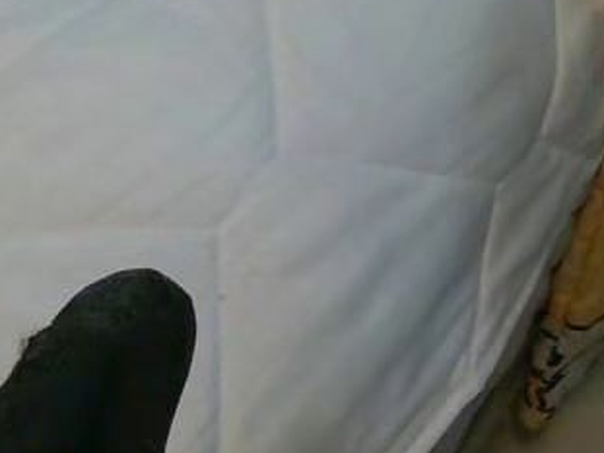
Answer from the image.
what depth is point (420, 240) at Around 27 centimeters
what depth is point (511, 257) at Around 30 centimeters
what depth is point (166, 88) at Around 27 centimeters
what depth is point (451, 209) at Around 28 centimeters
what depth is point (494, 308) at Around 30 centimeters
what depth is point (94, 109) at Around 26 centimeters
